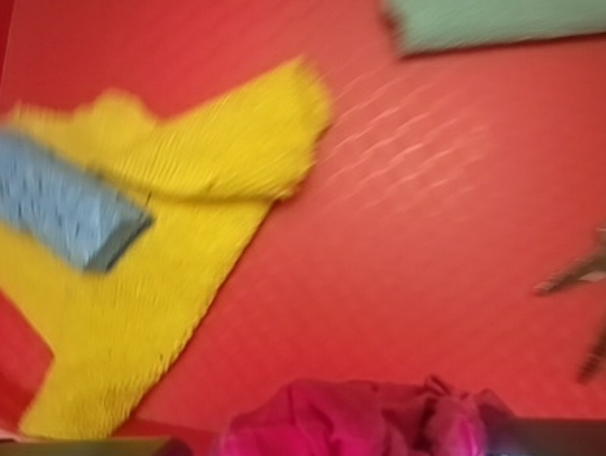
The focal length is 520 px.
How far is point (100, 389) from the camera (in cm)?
20.2
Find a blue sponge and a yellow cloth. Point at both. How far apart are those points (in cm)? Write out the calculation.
Blue sponge: at (8, 173), depth ~ 17.5 cm
Yellow cloth: at (208, 170), depth ~ 18.6 cm
Gap in the image plane ~ 6.9 cm
Depth gap = 18.6 - 17.5 = 1.1 cm
Distance = sqrt(gap in the image plane**2 + depth gap**2) = sqrt(6.9**2 + 1.1**2) = 7.0 cm
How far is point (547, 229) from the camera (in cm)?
19.9
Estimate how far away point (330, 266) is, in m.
0.201
